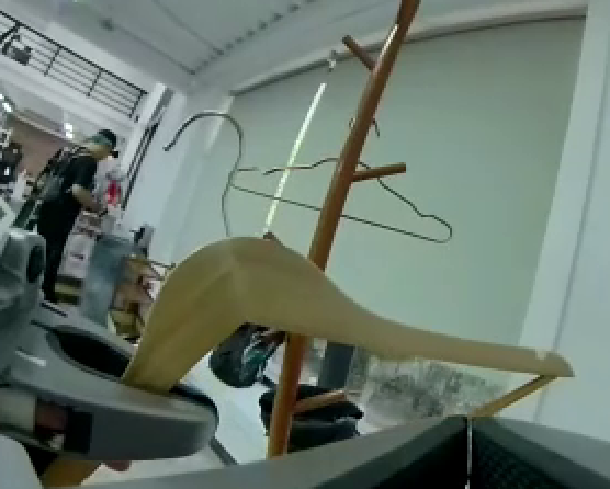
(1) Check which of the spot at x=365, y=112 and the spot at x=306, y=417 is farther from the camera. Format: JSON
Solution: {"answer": "spot at x=306, y=417"}
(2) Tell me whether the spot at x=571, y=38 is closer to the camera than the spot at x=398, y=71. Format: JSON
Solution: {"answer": true}
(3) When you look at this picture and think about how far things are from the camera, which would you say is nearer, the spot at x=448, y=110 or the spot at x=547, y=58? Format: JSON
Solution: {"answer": "spot at x=547, y=58"}
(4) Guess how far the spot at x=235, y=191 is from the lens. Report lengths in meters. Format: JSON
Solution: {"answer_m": 2.82}
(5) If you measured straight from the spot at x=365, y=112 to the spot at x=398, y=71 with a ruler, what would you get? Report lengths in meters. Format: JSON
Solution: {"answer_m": 1.44}
